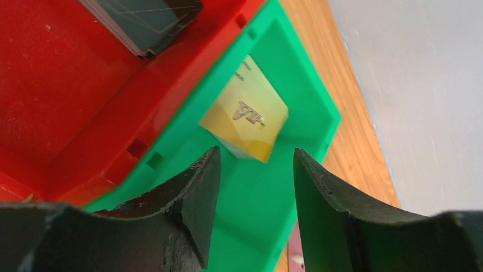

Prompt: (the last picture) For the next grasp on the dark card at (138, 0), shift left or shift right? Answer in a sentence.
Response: The side of the gripper that the dark card at (138, 0) is on is the left.

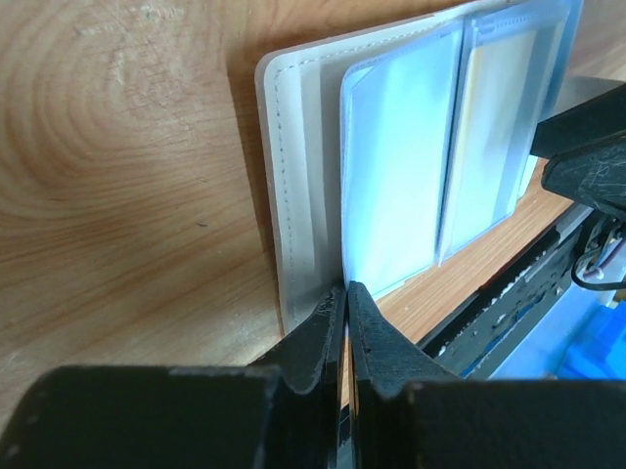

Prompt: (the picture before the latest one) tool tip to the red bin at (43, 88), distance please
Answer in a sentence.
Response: The gap from the gripper tips to the red bin at (43, 88) is around 0.124 meters.

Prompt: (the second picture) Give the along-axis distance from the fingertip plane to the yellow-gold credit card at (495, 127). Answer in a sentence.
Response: Counting only the direction the gripper points, the yellow-gold credit card at (495, 127) is ahead of the jaw tips by 0.056 meters.

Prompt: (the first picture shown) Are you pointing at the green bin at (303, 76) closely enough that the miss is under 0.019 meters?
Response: No

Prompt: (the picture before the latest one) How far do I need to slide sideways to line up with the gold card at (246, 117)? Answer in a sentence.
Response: Compared with the fingertips, the gold card at (246, 117) sits off to the side by 0.009 meters to the left.

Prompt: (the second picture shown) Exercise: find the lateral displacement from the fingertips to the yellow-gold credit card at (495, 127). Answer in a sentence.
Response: The lateral shift required before the jaws line up with the yellow-gold credit card at (495, 127) is 0.057 meters to the right.

